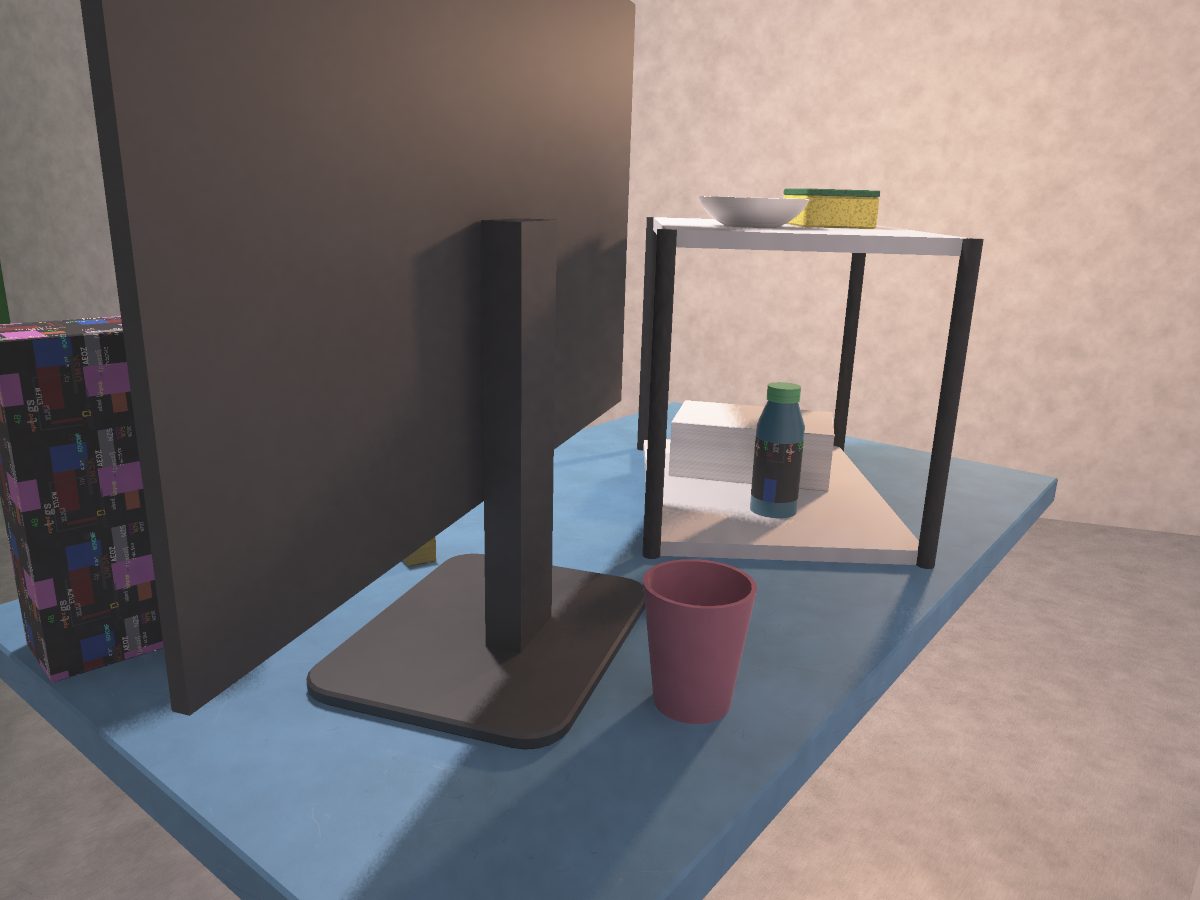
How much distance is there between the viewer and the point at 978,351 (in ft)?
9.168

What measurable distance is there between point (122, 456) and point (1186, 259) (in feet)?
9.608

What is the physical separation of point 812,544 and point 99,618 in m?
0.534

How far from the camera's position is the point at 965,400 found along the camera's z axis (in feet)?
9.334

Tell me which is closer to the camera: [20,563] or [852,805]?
[20,563]

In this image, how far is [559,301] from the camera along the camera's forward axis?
24.83 inches

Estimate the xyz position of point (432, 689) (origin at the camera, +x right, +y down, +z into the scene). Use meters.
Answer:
(-0.100, 0.143, 0.519)

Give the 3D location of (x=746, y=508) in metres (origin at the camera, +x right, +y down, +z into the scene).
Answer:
(0.139, 0.055, 0.824)

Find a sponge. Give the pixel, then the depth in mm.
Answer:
(836,208), 795 mm

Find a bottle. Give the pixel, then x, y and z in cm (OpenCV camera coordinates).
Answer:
(778, 453), at (16.1, 0.3, 78.4)

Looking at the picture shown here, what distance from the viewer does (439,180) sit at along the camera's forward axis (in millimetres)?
446

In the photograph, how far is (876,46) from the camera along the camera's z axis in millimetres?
2642

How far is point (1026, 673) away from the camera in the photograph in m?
1.925

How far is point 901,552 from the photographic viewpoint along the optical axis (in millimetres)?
738

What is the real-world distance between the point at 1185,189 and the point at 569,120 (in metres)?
2.628

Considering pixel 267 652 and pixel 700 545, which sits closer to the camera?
pixel 267 652

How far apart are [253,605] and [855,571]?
0.518m

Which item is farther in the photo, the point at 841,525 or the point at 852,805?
the point at 852,805

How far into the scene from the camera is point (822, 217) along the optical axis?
0.798 meters
